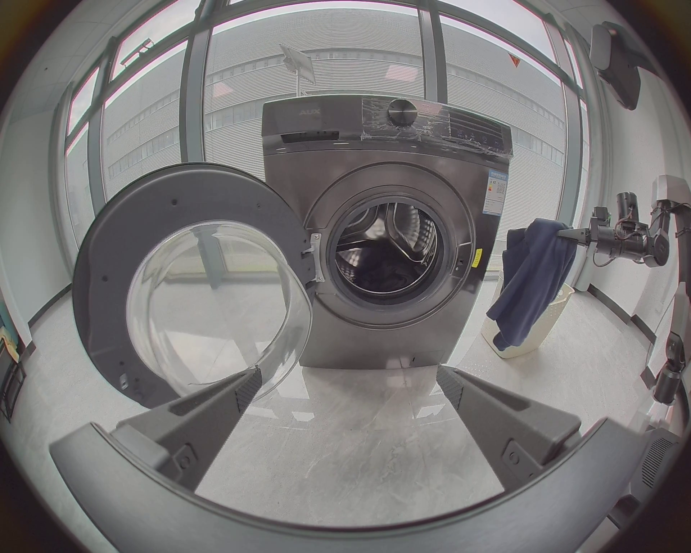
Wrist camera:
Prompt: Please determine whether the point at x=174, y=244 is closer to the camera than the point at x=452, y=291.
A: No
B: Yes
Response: B

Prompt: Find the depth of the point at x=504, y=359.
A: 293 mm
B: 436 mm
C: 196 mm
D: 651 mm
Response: D

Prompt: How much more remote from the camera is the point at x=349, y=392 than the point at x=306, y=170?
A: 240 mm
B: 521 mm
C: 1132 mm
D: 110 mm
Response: A

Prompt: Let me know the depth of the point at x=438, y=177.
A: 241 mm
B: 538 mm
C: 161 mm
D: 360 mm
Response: D

